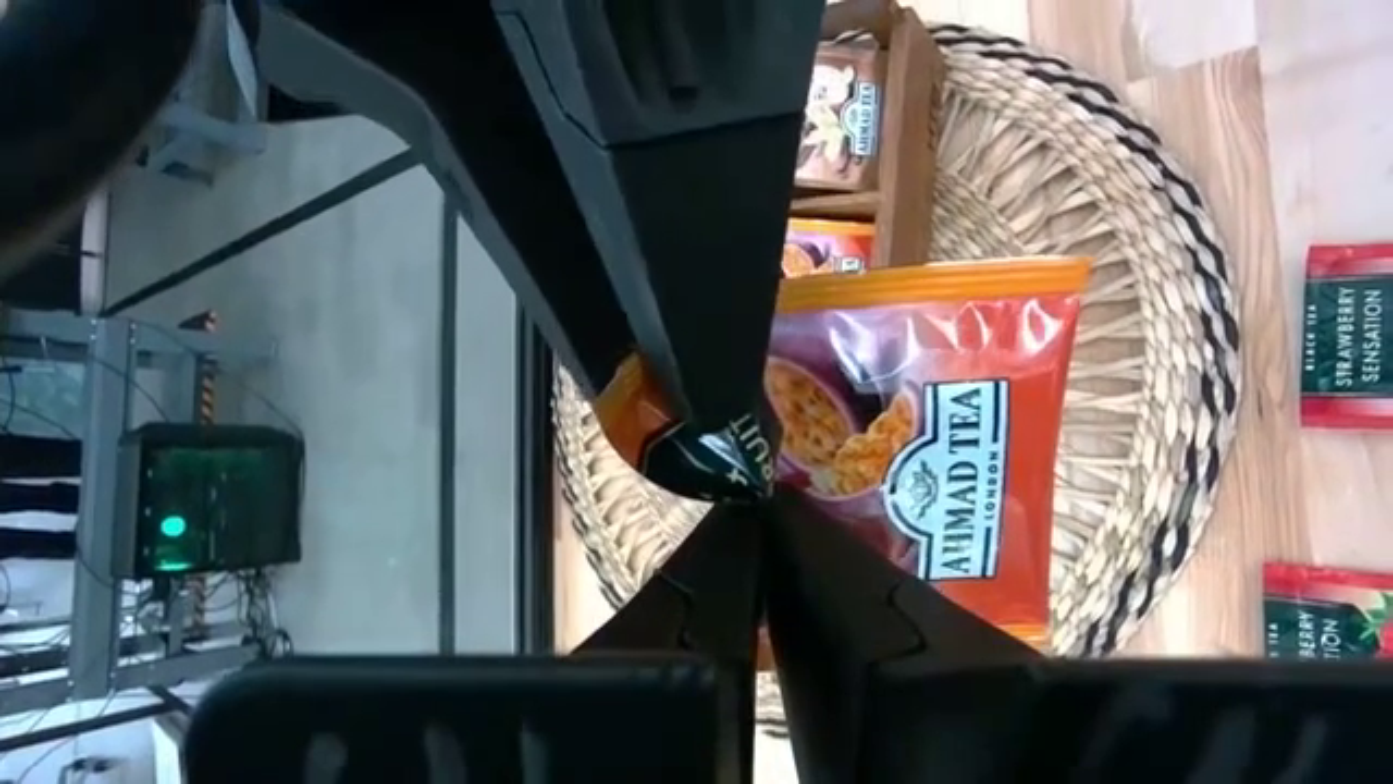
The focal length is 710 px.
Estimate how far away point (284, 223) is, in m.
2.667
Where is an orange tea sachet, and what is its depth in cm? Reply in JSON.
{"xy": [917, 369], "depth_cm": 9.9}
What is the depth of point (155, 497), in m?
2.126
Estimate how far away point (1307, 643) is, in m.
0.245
